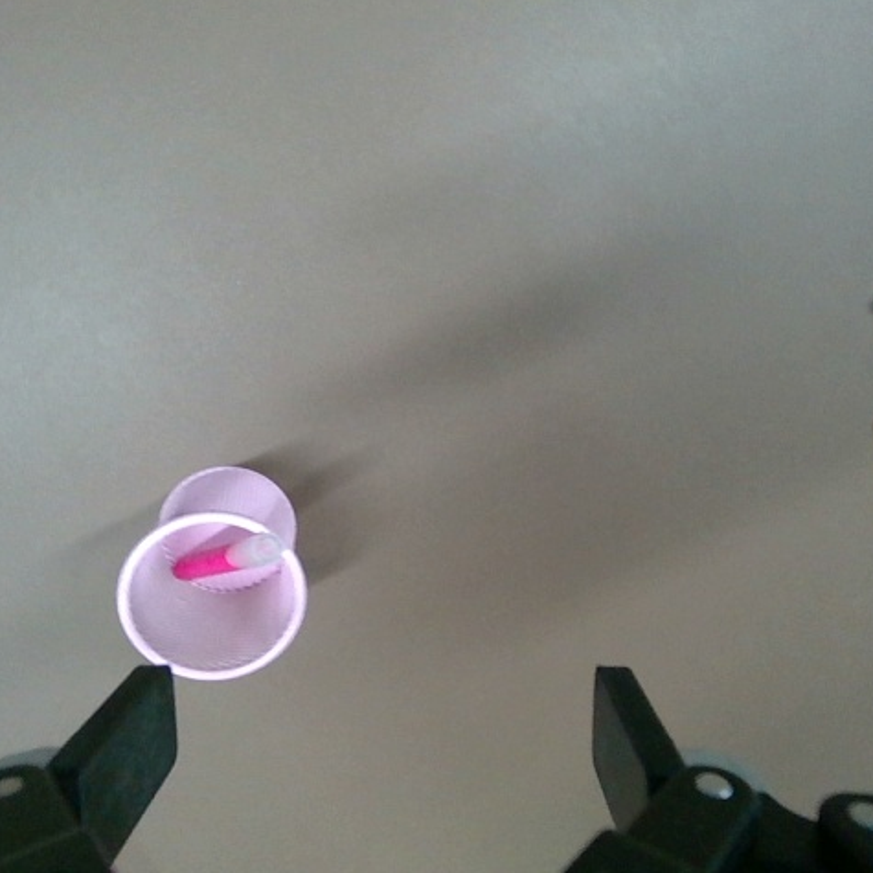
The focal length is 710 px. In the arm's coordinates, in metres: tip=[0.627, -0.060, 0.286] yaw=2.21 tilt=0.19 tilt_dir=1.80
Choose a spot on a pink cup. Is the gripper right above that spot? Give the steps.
Pink cup: at (225, 625)
Going straight down, the gripper lands at: (335, 464)
Error right in the image ≈ -0.069 m
Error up in the image ≈ -0.082 m
Image right, in the arm's axes = (cos(yaw), sin(yaw)) = (cos(2.21), sin(2.21)) = (-0.597, 0.803)
Image up, in the arm's axes = (-sin(yaw), cos(yaw)) = (-0.803, -0.597)
Move = error right × image right + error up × image up = -0.069 × (-0.597, 0.803) + (-0.082) × (-0.803, -0.597) = (0.107, -0.006) m
Goal = tip + move = (0.627, -0.060) + (0.107, -0.006) = (0.734, -0.066) m
Length of the move = √(0.107² + (-0.006)²) = 0.107 m
Lined up (within 0.02 m)? 0.107 ≥ 0.02, so no
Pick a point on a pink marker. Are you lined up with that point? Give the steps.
Pink marker: at (261, 550)
Going straight down, the gripper lands at: (335, 464)
Error right in the image ≈ -0.040 m
Error up in the image ≈ -0.020 m
Image right, in the arm's axes = (cos(yaw), sin(yaw)) = (cos(2.21), sin(2.21)) = (-0.597, 0.803)
Image up, in the arm's axes = (-sin(yaw), cos(yaw)) = (-0.803, -0.597)
Move = error right × image right + error up × image up = -0.040 × (-0.597, 0.803) + (-0.020) × (-0.803, -0.597) = (0.040, -0.020) m
Goal = tip + move = (0.627, -0.060) + (0.040, -0.020) = (0.667, -0.080) m
Length of the move = √(0.040² + (-0.020)²) = 0.045 m
Lined up (within 0.02 m)? 0.045 ≥ 0.02, so no
